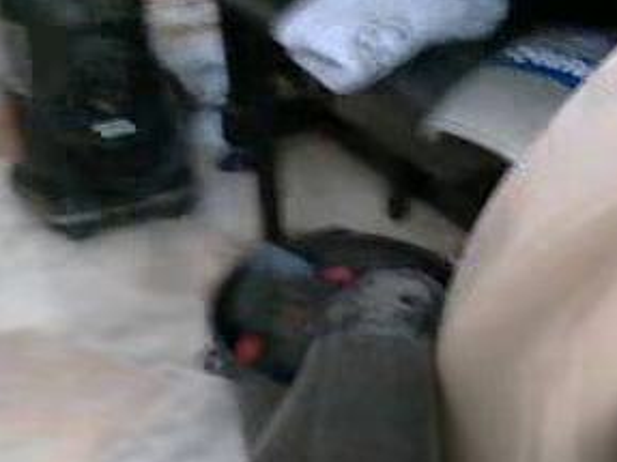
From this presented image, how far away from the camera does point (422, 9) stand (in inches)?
37.54

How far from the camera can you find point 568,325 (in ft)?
0.206

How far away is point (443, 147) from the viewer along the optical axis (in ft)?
2.705

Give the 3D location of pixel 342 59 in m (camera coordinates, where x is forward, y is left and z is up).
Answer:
(0.929, -0.039, 0.179)

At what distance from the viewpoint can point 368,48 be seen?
3.048ft

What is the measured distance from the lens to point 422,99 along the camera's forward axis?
2.893 feet

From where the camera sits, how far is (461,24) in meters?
0.968

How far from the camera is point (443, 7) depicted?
0.959 m

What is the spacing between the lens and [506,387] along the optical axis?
6.8 cm

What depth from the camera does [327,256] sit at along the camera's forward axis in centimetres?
95.4
